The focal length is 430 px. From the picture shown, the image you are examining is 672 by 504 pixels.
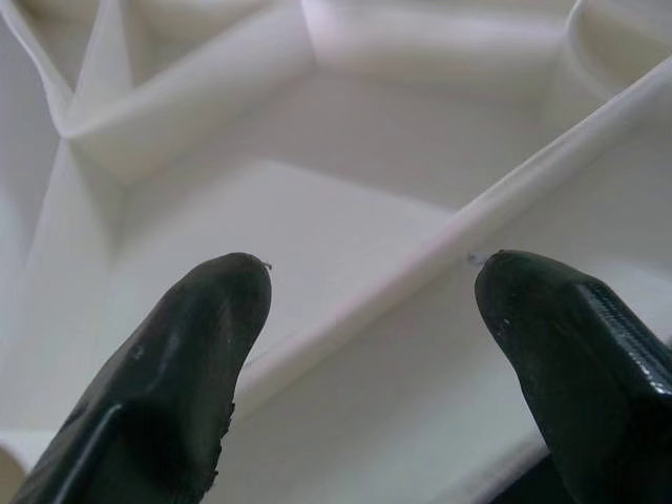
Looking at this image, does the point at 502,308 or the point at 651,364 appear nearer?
the point at 651,364

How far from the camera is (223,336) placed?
0.072 metres

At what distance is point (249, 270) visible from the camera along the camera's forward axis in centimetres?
9.0

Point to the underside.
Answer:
(347,316)

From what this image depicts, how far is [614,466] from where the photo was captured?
6.1cm

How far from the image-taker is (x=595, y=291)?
0.068 meters

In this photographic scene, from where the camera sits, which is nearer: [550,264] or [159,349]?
[159,349]

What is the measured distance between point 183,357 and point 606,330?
2.42 inches

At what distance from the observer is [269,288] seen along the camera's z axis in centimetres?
10.2

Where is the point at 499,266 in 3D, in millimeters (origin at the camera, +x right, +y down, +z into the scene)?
(35, 4, 93)

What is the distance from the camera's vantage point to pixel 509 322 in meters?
0.088

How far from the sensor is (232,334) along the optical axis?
0.255ft

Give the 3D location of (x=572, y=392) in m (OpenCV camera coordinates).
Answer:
(0.038, 0.023, 0.068)

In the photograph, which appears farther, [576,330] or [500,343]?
[500,343]

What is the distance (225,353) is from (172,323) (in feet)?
0.042

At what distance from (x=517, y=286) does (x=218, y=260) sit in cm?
6.2

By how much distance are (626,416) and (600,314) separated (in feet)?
0.048

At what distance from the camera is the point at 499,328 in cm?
9.2
